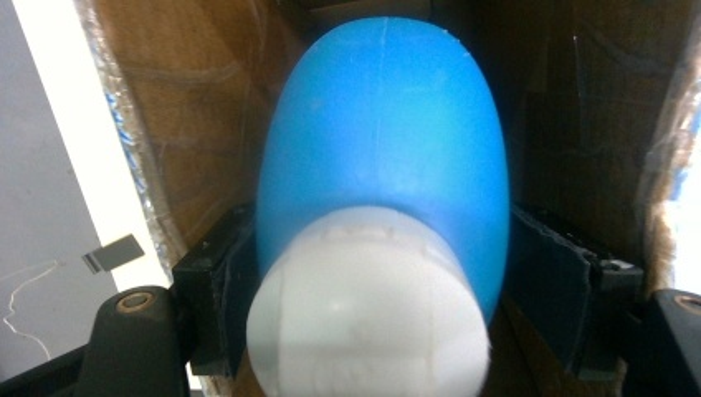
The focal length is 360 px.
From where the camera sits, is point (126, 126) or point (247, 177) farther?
point (247, 177)

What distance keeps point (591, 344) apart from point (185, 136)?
95mm

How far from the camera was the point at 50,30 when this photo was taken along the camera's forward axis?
25.2 centimetres

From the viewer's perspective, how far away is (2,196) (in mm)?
1086

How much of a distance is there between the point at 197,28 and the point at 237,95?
0.85 inches

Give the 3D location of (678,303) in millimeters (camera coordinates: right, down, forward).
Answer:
(52, 16, 56)

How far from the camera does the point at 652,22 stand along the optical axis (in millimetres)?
61

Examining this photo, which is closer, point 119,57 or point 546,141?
point 119,57

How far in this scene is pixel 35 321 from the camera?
1.232 meters

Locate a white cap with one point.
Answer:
[369,306]

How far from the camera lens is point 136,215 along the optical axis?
11.49 inches

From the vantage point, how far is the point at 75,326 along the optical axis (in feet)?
4.015

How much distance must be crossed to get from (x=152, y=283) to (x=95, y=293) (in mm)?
1108

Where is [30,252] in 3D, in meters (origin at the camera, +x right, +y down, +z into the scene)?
(-1.024, 0.170, 1.138)

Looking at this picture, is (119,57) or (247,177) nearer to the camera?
(119,57)

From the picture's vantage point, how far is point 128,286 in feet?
1.043

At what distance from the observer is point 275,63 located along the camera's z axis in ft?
0.456

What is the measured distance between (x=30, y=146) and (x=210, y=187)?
129.4 centimetres
